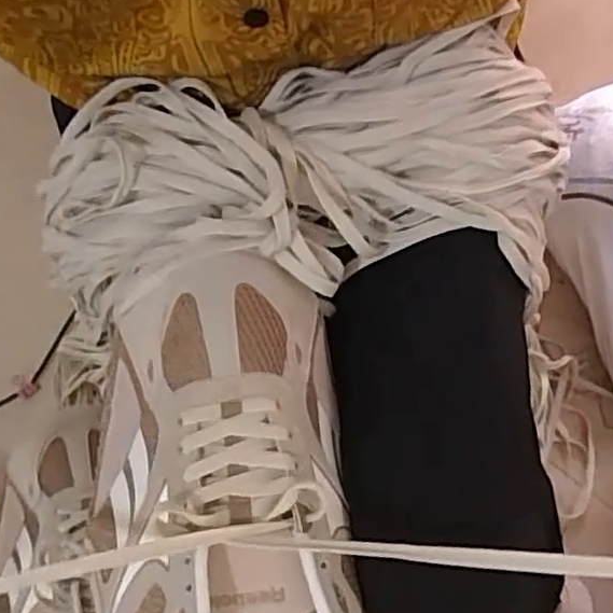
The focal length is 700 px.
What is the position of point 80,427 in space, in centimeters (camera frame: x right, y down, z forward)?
(-20.4, 10.9, 63.5)

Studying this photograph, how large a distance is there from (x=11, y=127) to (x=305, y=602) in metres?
0.812

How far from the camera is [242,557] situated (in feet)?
1.134

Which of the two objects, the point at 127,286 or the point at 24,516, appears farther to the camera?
the point at 24,516

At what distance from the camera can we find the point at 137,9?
355 millimetres

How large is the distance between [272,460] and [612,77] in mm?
691

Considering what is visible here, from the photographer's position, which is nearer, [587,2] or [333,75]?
[333,75]

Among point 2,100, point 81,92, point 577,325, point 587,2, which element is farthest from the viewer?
point 2,100

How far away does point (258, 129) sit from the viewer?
0.374m

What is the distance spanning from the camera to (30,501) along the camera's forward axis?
0.611 metres

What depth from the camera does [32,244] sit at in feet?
3.055

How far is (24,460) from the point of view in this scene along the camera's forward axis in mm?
625

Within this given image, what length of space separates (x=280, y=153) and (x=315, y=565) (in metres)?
0.210

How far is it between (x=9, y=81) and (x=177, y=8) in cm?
69.5

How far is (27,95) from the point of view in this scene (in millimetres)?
951

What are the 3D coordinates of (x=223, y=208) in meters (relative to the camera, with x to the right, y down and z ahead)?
(-0.046, -0.054, 0.385)

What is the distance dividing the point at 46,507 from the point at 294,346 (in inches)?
13.67

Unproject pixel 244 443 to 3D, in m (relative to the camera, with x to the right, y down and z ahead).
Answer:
(-0.032, 0.070, 0.357)

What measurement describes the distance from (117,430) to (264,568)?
11.3cm

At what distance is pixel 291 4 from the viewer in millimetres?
329

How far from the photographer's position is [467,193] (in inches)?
15.19

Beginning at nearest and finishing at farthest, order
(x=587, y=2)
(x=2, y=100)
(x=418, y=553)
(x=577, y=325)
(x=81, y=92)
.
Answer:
1. (x=418, y=553)
2. (x=81, y=92)
3. (x=577, y=325)
4. (x=587, y=2)
5. (x=2, y=100)

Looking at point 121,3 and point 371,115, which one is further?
point 371,115
